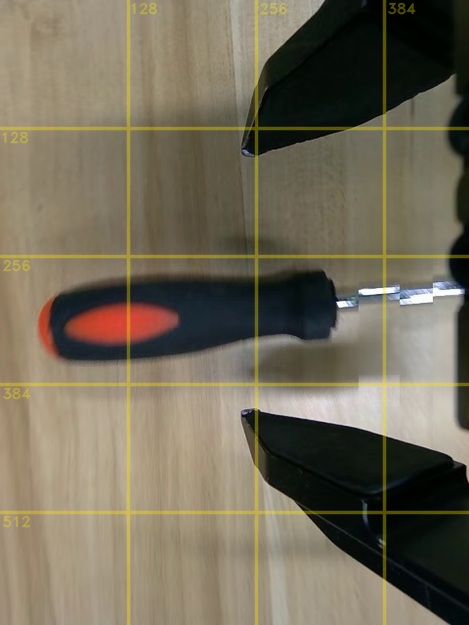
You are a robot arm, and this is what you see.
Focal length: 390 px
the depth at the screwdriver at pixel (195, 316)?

0.122 metres

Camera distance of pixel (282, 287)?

0.123 metres

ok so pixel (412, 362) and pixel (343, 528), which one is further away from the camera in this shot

pixel (412, 362)

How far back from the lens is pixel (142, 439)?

0.142 metres

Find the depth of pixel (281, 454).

0.075 metres

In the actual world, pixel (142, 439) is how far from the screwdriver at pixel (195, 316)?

0.055 metres

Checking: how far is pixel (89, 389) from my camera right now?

0.141 metres

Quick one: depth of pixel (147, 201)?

0.137 metres

